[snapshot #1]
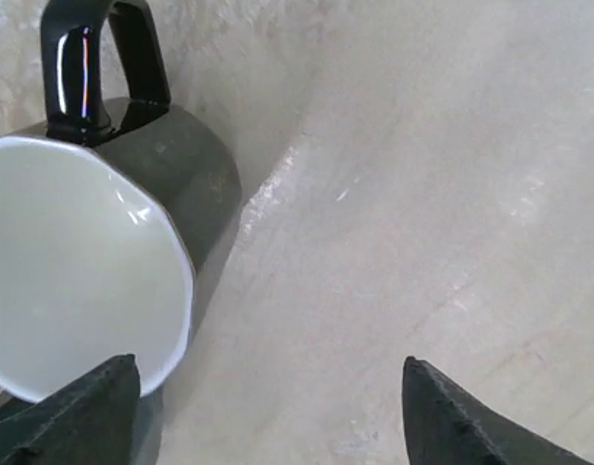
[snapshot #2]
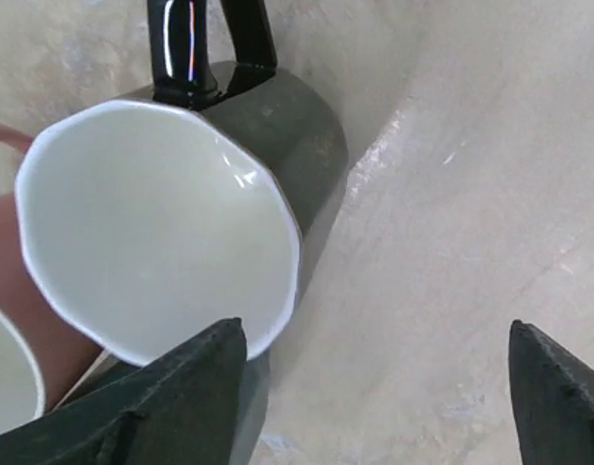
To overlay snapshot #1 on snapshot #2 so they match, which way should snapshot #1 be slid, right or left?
Right
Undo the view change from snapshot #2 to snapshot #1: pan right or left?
Left
